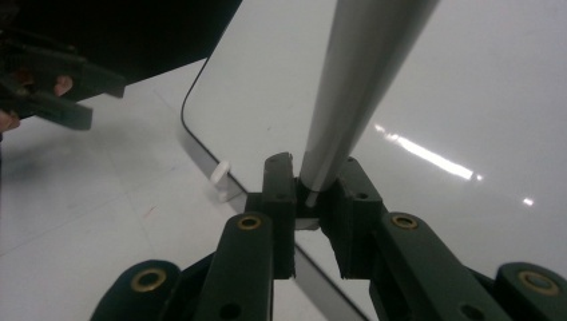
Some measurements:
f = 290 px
which nearer the surface at [130, 177] or the surface at [182, 214] - the surface at [182, 214]
viewer distance to the surface at [46, 224] - 10.4 inches
measured depth of the surface at [345, 181] - 3.3 inches
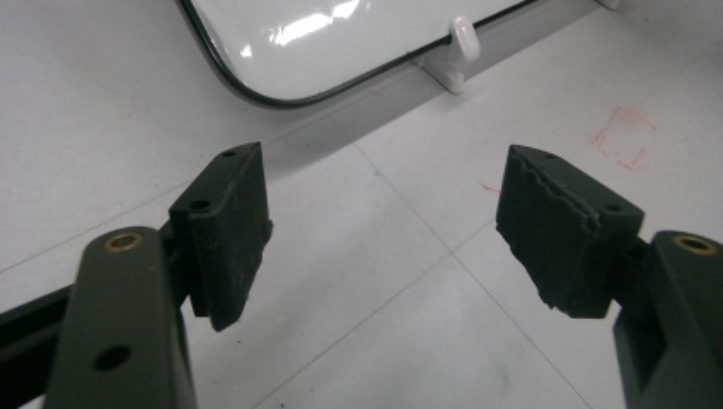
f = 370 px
which nearer the surface at [677, 104] or the surface at [309, 377] - the surface at [309, 377]
viewer distance to the surface at [445, 271] - 6.1 inches
measured depth of the surface at [111, 183] - 6.2 inches
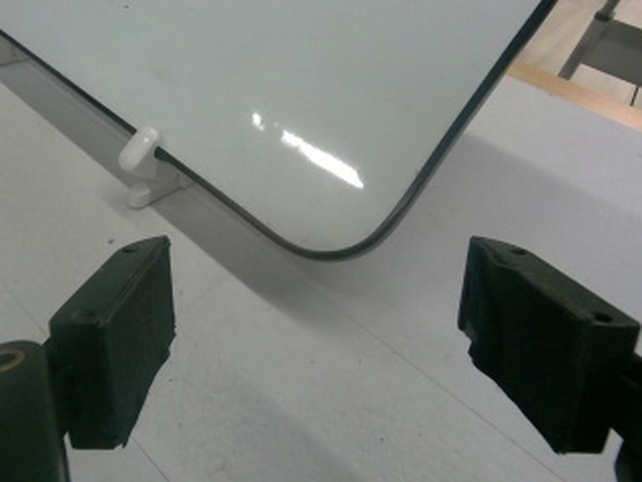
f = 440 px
which nearer the surface at [281, 65] or the surface at [610, 292] - the surface at [281, 65]
viewer distance to the surface at [380, 382] - 6.7 inches
measured depth of the surface at [528, 159] - 11.7 inches
